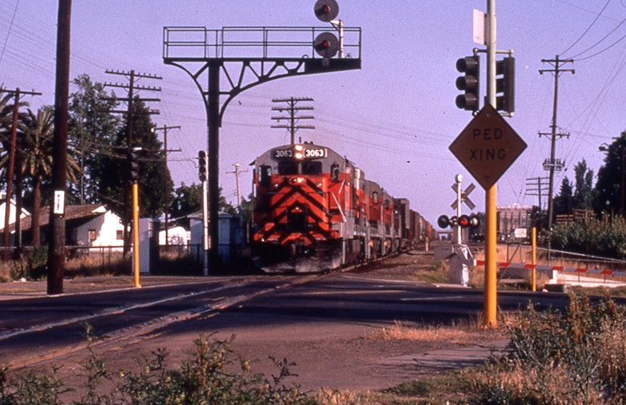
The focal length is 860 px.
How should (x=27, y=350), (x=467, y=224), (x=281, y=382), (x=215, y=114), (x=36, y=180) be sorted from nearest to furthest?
1. (x=281, y=382)
2. (x=27, y=350)
3. (x=467, y=224)
4. (x=215, y=114)
5. (x=36, y=180)

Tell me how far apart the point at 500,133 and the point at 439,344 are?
3.16 m

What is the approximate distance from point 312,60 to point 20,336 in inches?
949

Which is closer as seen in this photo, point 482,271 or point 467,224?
point 467,224

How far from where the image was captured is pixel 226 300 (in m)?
18.9

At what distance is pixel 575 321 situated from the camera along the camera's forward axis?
8.54m

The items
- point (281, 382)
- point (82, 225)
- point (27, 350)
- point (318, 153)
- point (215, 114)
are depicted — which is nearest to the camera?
point (281, 382)

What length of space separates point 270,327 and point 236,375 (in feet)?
26.7

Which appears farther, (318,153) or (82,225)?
(82,225)

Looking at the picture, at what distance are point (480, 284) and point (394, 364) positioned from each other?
19406 millimetres

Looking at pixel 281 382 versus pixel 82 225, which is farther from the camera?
pixel 82 225

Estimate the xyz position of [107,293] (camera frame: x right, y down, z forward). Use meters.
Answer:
(-5.33, 2.37, 22.51)

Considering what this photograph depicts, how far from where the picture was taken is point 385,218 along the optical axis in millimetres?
45086

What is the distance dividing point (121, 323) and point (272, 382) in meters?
6.41

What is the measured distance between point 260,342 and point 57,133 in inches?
518

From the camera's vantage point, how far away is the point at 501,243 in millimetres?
48513

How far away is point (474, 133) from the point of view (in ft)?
41.1

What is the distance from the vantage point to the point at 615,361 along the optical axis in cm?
766

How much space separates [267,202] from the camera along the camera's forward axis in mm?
30121

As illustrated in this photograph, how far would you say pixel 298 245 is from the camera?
29782 millimetres

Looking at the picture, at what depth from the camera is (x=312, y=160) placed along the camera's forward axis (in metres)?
30.5

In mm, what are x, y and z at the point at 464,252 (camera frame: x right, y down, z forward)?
(4666, 1547, 26149)

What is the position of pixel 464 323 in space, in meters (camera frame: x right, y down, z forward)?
(2.49, 1.99, 14.05)
